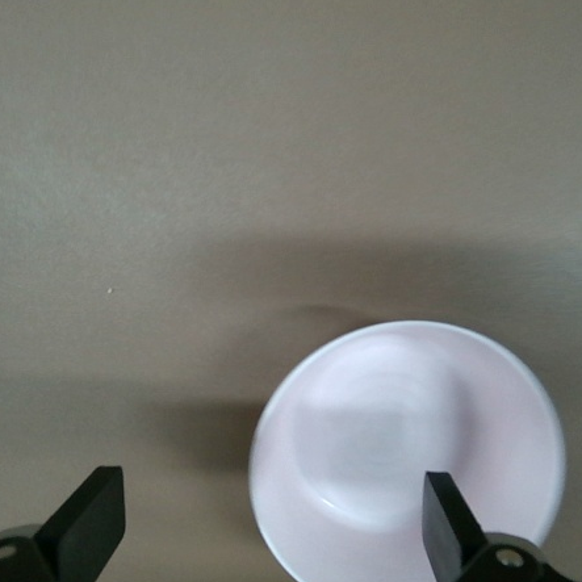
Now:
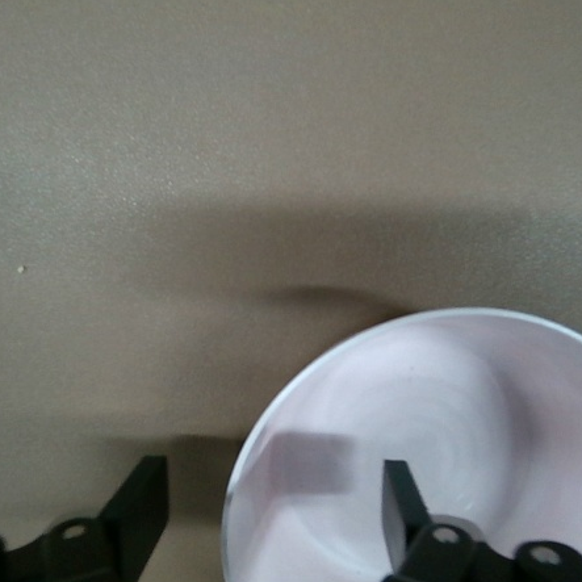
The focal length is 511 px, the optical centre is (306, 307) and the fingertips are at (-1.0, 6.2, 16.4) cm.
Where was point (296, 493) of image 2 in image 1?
[301, 454]
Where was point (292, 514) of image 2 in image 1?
[298, 470]
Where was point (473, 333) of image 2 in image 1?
[428, 339]
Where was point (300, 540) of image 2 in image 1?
[303, 489]
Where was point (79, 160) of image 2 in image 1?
[153, 216]
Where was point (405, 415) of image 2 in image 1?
[380, 399]
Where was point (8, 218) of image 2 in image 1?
[102, 255]
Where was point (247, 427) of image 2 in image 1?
[265, 400]
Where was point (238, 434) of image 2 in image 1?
[258, 404]
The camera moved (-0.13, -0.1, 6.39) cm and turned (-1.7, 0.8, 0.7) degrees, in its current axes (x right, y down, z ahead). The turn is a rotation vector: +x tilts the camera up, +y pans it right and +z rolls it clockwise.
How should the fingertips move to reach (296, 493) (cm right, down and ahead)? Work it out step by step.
In image 1: (301, 454)
Lens distortion: small
Without the rotation = (301, 454) rotated by (1.7, -0.8, -0.7) degrees = (296, 438)
Shift in y = 438 - 493 = -55 px
Pixels from centre = 438 - 307 = 131 px
Depth = (focal length * move down - pixels from centre * move ahead) / shift = (511 * (-0.1) - 131 * 6.39) / (-55) = (-51.1 - 837.09) / (-55) = -888.19 / (-55) = 16.1 cm
Right of the camera = (x - centre x) * depth / focal length = (296 - 306) * 16.1 / 511 = -0.3 cm
Down from the camera = (y - centre y) * depth / focal length = (493 - 307) * 16.1 / 511 = 5.9 cm
Offset = (right, down, depth) - fingertips = (-0.3, 5.9, 16.1) - (-1.0, 6.2, 16.4) = (0.7, -0.3, -0.3) cm
Between the fingers? yes
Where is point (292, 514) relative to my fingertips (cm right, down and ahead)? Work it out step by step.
In image 1: (298, 470)
Lens distortion: small
Without the rotation = (298, 470) rotated by (1.7, -0.8, -0.7) degrees = (293, 454)
Shift in y = 454 - 514 = -60 px
Pixels from centre = 454 - 307 = 147 px
Depth = (focal length * move down - pixels from centre * move ahead) / shift = (511 * (-0.1) - 147 * 6.39) / (-60) = (-51.1 - 939.33) / (-60) = -990.43 / (-60) = 16.5 cm
Right of the camera = (x - centre x) * depth / focal length = (292 - 306) * 16.5 / 511 = -0.5 cm
Down from the camera = (y - centre y) * depth / focal length = (514 - 307) * 16.5 / 511 = 6.7 cm
Offset = (right, down, depth) - fingertips = (-0.5, 6.7, 16.5) - (-1.0, 6.2, 16.4) = (0.5, 0.5, 0.1) cm
Between the fingers? yes
